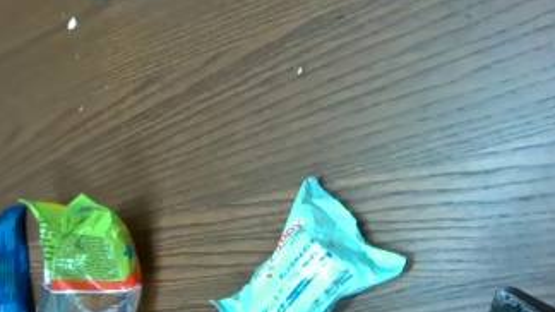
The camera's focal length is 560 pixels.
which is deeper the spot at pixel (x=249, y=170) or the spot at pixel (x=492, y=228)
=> the spot at pixel (x=249, y=170)
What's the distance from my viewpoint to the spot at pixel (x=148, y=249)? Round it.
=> 0.46 m
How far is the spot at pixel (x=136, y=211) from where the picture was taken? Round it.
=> 0.47 m
